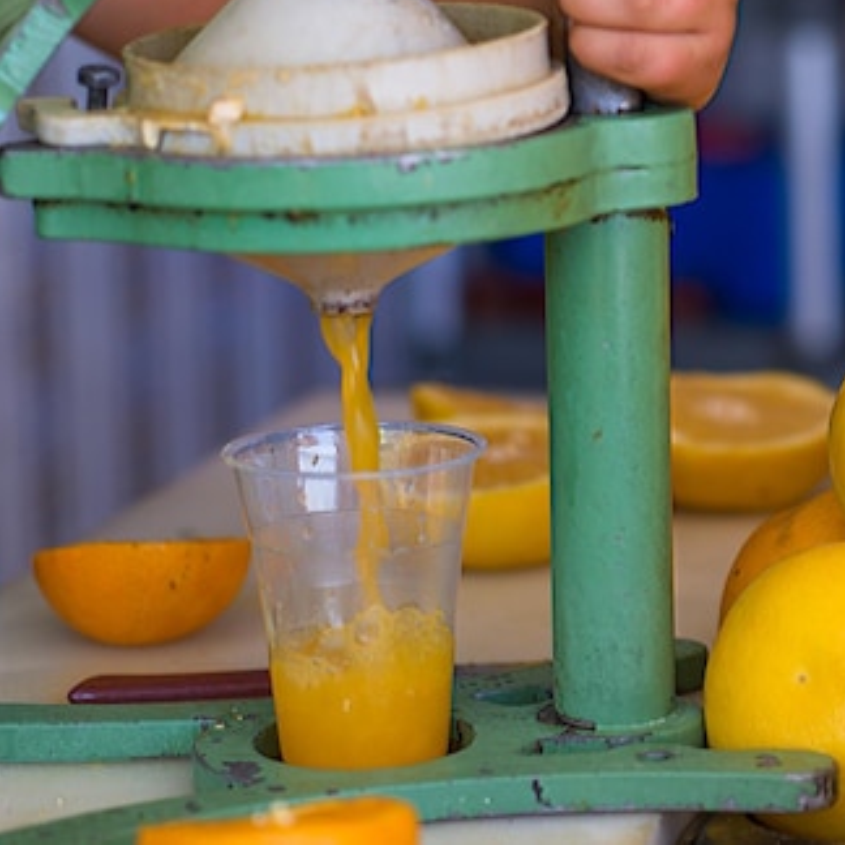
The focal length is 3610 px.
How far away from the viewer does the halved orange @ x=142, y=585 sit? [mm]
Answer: The halved orange @ x=142, y=585 sits about 1235mm away.
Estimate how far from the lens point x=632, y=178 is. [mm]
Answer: It's about 1057mm away.
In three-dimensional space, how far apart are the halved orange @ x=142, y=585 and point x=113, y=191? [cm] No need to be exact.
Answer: Estimated: 29cm.
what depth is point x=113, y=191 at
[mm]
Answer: 981mm or so.
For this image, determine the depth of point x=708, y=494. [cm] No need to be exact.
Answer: Depth: 140cm.
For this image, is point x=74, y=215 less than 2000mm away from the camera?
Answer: yep
